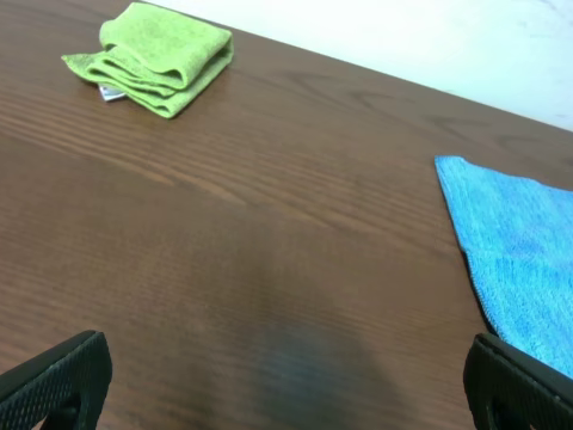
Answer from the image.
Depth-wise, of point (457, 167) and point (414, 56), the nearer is point (457, 167).
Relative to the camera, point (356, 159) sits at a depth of 40.2 cm.
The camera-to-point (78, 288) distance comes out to 23.4 cm.
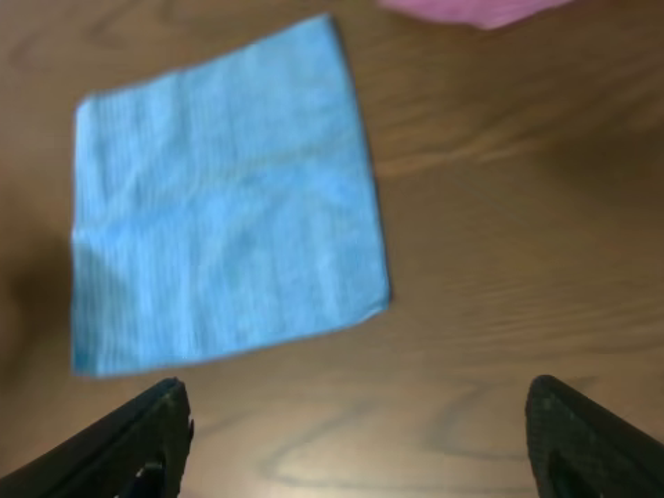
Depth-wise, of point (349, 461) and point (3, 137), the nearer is point (349, 461).
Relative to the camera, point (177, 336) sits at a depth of 41.1 cm.
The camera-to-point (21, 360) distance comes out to 45.3 cm.
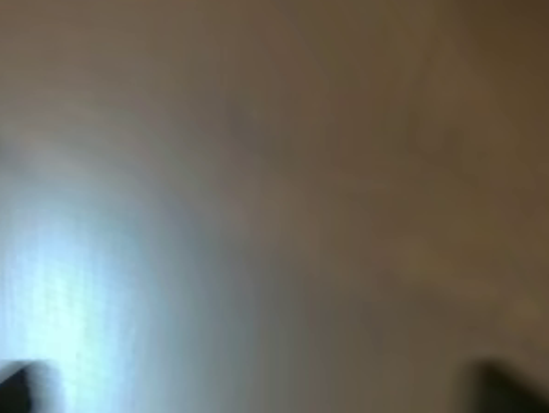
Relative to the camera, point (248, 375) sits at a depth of 27.9 cm.
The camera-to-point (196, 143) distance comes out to 25.6 cm.
